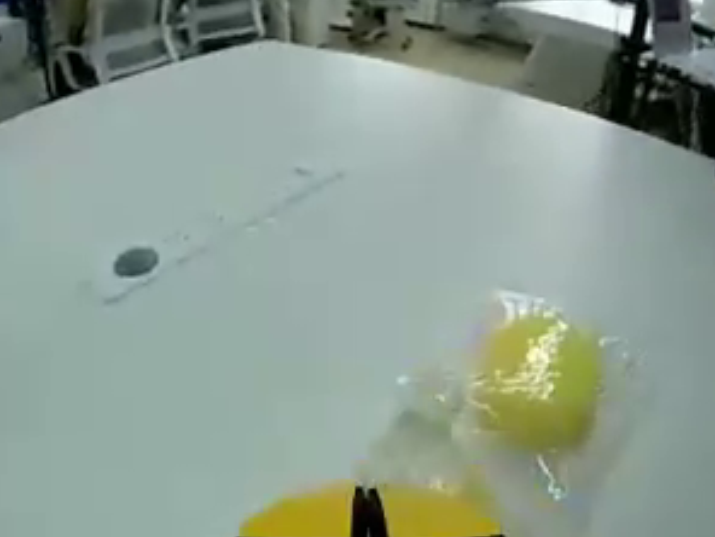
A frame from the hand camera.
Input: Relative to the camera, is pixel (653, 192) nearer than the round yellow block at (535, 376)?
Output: No
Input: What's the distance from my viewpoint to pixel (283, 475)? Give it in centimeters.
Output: ~26cm
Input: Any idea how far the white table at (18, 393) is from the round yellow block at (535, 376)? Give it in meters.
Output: ~0.33m
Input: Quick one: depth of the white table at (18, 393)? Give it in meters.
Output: ~0.29m
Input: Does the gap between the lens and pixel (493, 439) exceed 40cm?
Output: No
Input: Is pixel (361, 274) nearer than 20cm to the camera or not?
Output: No
